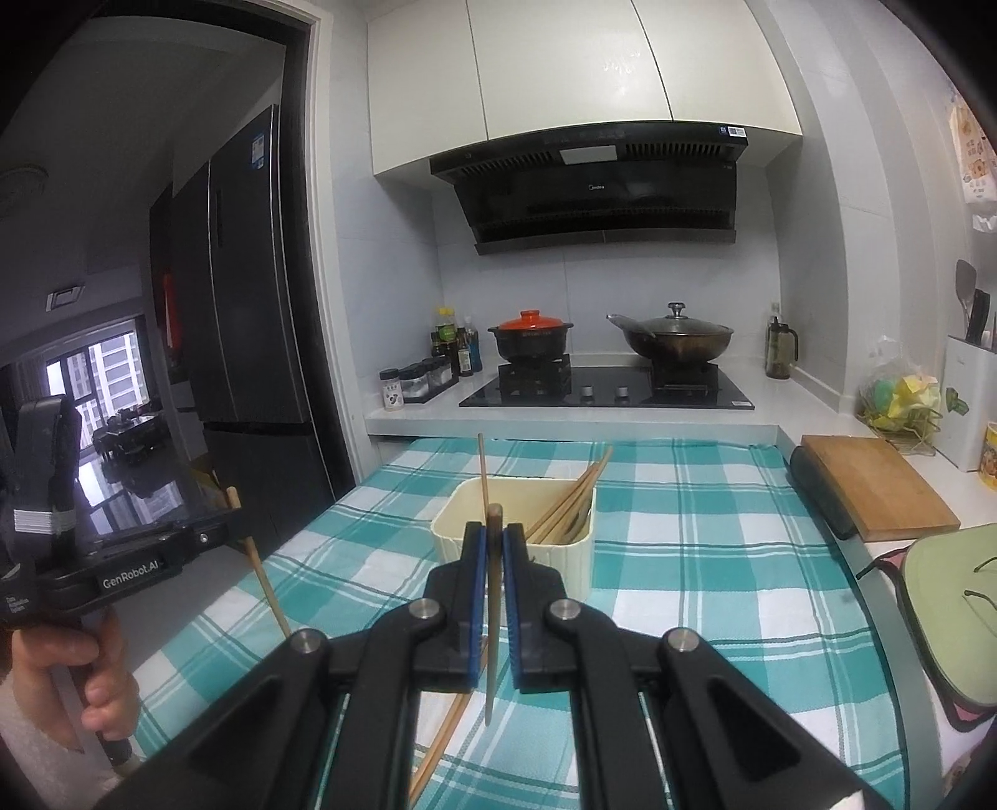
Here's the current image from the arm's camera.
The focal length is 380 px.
Hey, quick question: would the red-lidded pot @ x=534, y=338 be narrow enough for the gripper if the fingers open to 0.5 meters?
Answer:
yes
In which horizontal direction must the fridge @ x=254, y=406 be translated to be centred in the frame?
Answer:
right
where is the fridge @ x=254, y=406 relative to the red-lidded pot @ x=534, y=338 in camera left/right, up/down, forward/back terms?
Answer:
0.916 meters to the left, then 0.167 meters down, then 0.104 meters forward
